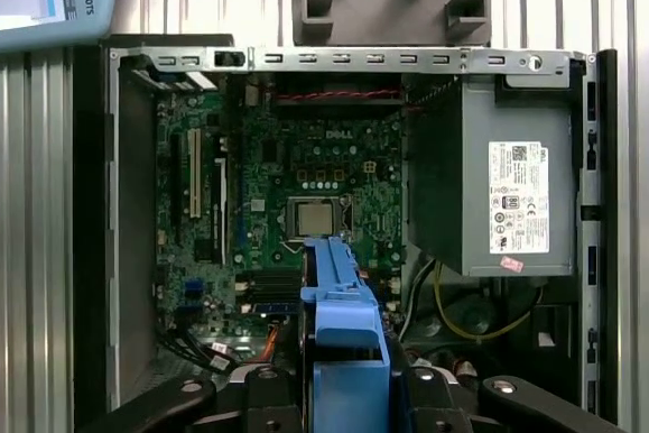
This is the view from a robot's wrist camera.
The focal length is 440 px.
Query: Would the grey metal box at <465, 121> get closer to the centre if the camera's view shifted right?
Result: yes
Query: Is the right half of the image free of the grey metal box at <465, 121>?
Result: no
